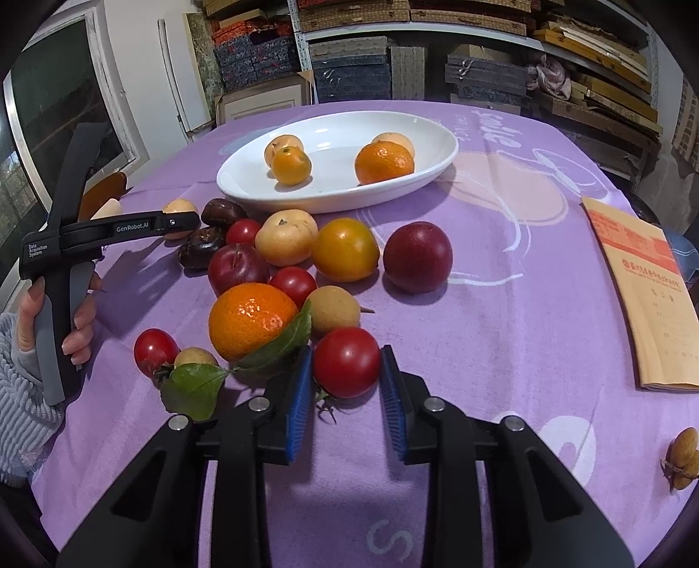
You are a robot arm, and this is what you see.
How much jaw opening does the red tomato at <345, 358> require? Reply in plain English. Roughly 0.028 m.
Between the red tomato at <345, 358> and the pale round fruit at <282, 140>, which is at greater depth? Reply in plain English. The pale round fruit lies farther out.
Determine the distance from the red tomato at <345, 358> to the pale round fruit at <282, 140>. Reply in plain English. Somewhere around 0.247 m.
